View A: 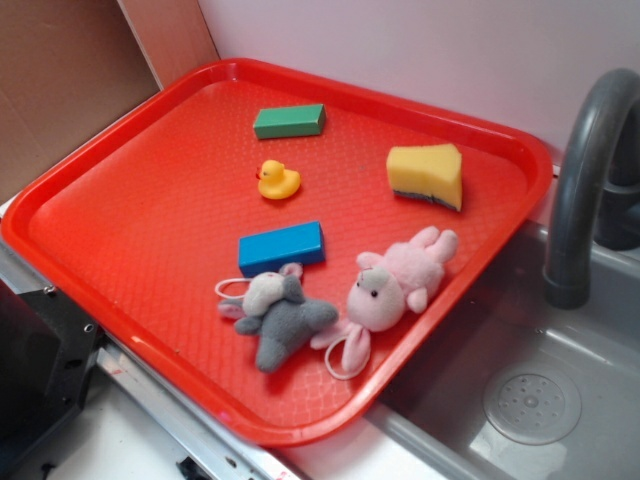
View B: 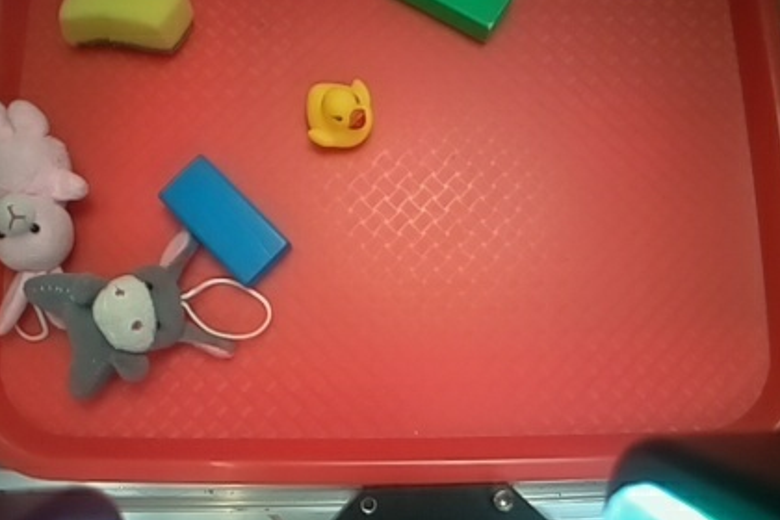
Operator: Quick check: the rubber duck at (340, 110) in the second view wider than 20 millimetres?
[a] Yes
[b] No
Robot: a
